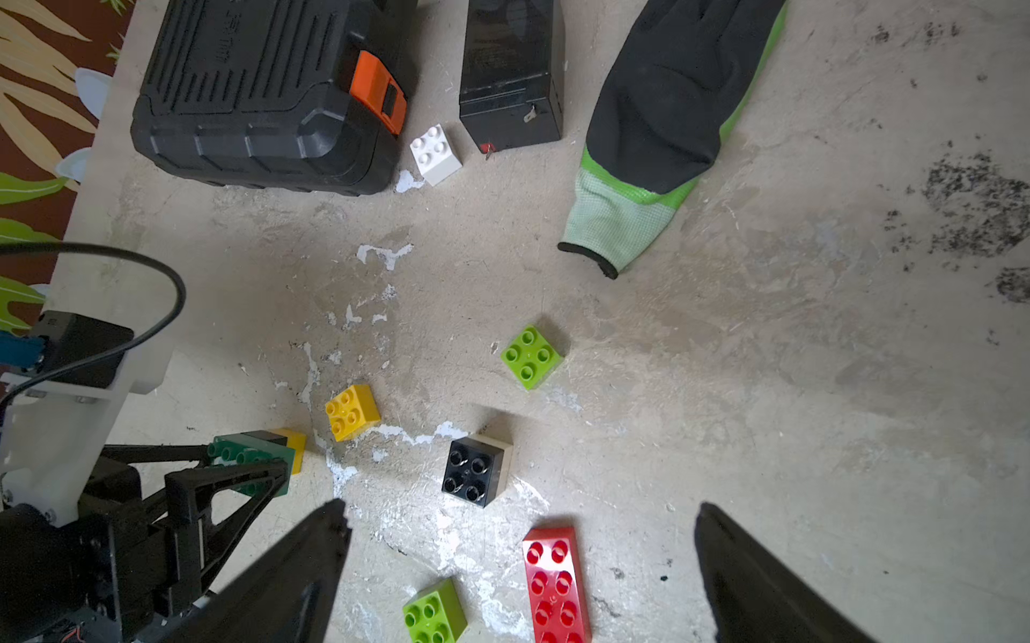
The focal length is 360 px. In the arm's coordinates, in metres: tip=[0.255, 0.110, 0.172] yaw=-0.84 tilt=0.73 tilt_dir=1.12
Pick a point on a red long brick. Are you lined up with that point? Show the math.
Red long brick: at (556, 585)
Going straight down, the gripper lands at: (590, 449)
Gap right in the image ~ -0.021 m
Gap up in the image ~ -0.073 m
Image right, in the arm's axes = (cos(yaw), sin(yaw)) = (cos(-0.84), sin(-0.84)) = (0.667, -0.745)
Image up, in the arm's axes = (-sin(yaw), cos(yaw)) = (0.745, 0.667)
Move = gap right * image right + gap up * image up = -0.021 * (0.667, -0.745) + (-0.073) * (0.745, 0.667) = (-0.068, -0.033) m
Target = tip + move = (0.255, 0.110) + (-0.068, -0.033) = (0.187, 0.077) m
Distance to move = sqrt((-0.068)**2 + (-0.033)**2) = 0.076 m
Lined up (within 0.02 m)? 0.076 >= 0.02, so no
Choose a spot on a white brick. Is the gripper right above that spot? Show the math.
White brick: at (435, 154)
Going straight down, the gripper lands at: (590, 449)
Gap right in the image ~ -0.117 m
Gap up in the image ~ 0.218 m
Image right, in the arm's axes = (cos(yaw), sin(yaw)) = (cos(-0.84), sin(-0.84)) = (0.667, -0.745)
Image up, in the arm's axes = (-sin(yaw), cos(yaw)) = (0.745, 0.667)
Move = gap right * image right + gap up * image up = -0.117 * (0.667, -0.745) + 0.218 * (0.745, 0.667) = (0.084, 0.233) m
Target = tip + move = (0.255, 0.110) + (0.084, 0.233) = (0.339, 0.343) m
Distance to move = sqrt(0.084**2 + 0.233**2) = 0.248 m
Lined up (within 0.02 m)? 0.248 >= 0.02, so no
